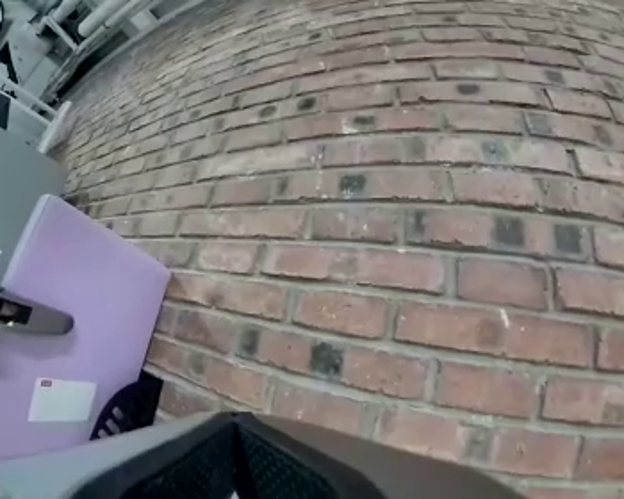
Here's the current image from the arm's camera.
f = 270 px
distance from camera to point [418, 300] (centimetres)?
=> The camera depth at point [418, 300] is 30.9 cm.
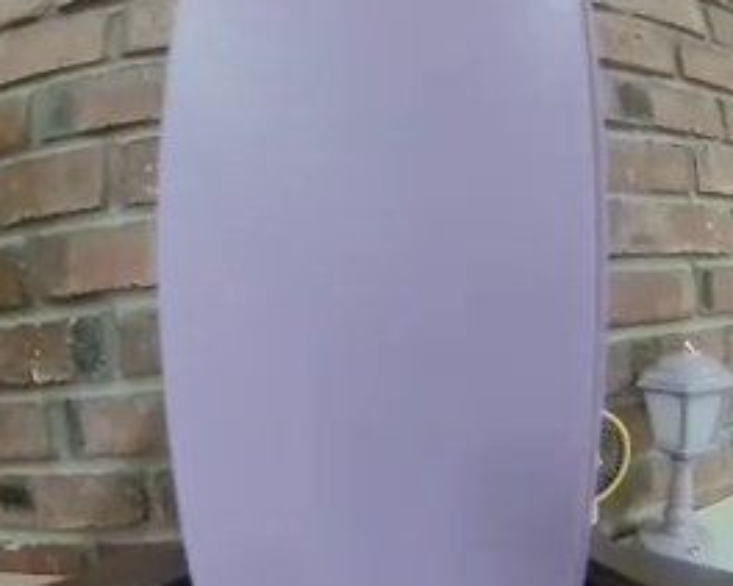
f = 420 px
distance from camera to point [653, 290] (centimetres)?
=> The camera depth at point [653, 290] is 31.5 cm.
